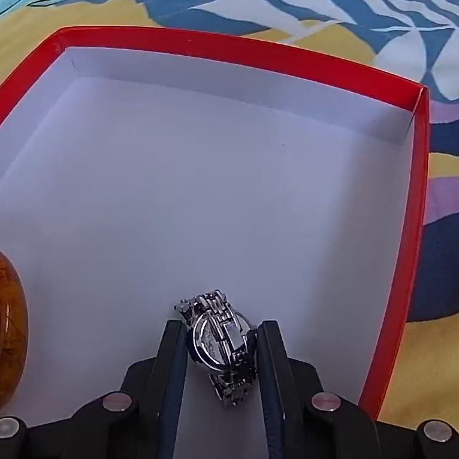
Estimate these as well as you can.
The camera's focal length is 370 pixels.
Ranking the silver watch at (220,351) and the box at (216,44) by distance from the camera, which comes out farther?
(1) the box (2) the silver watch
1
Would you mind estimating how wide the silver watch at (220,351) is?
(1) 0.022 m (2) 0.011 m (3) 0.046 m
1
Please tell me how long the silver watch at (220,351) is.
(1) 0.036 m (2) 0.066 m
1
